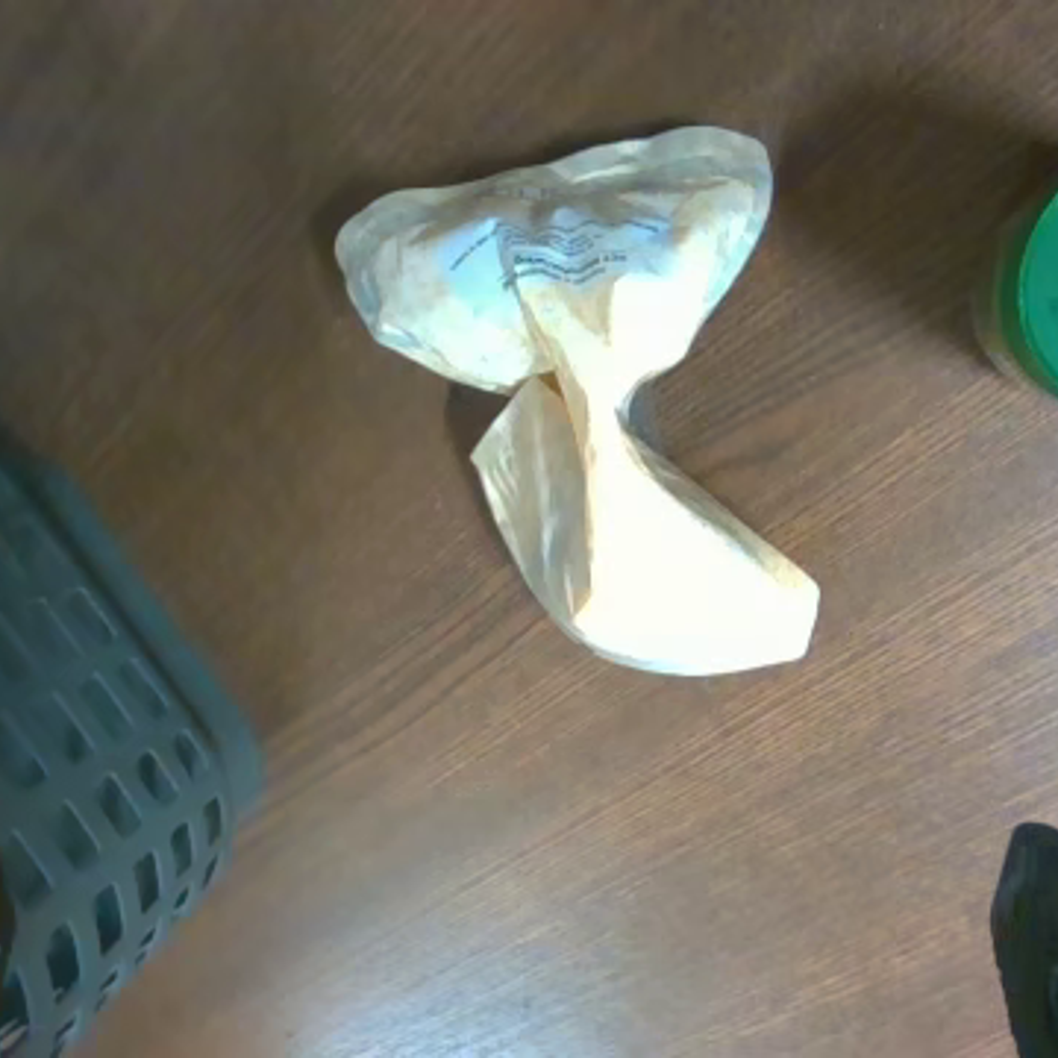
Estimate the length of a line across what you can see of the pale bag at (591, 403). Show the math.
True size ≈ 16.7 cm
Edge pixels: (544, 165), (644, 667)
Size in pixels = √((644 − 544)² + (667 − 165)²) = 512 px
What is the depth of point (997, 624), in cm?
31.9
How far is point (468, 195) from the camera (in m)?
0.303
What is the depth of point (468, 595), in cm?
38.0
